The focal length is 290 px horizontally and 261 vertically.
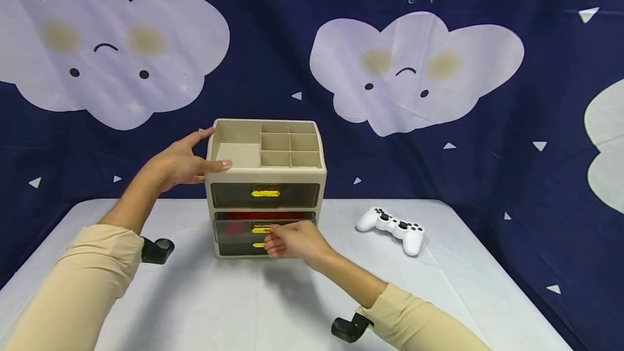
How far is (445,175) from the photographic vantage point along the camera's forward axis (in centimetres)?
79.4

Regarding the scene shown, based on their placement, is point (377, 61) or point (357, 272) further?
point (377, 61)

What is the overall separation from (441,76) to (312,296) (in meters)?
0.567

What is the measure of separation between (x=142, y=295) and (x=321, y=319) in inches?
13.12

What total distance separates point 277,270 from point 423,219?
420mm

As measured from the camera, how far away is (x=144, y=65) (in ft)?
1.789

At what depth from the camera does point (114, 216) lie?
30.4cm

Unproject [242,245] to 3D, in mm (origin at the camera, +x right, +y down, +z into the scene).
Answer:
(-143, 157, 592)

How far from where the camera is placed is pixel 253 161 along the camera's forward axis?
1.793ft

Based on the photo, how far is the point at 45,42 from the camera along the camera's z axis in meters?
0.500

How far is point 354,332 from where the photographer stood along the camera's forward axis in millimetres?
402

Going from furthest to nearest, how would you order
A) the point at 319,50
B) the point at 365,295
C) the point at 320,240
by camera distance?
the point at 319,50
the point at 320,240
the point at 365,295

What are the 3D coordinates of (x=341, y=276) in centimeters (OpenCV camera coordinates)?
(4.1, 15.8, 42.0)

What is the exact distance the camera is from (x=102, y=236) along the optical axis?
0.274 m

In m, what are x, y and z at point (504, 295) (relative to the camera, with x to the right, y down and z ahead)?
(0.389, 0.270, 0.633)

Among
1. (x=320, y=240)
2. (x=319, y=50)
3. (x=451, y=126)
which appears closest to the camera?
(x=320, y=240)

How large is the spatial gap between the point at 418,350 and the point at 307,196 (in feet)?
1.052

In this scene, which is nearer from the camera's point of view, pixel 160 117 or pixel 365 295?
pixel 365 295

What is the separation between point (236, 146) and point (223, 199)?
13.6cm

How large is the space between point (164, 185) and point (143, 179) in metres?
0.037

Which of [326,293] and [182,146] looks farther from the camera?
[326,293]

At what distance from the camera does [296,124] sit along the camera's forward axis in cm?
59.9

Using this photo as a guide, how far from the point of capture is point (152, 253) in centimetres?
34.1
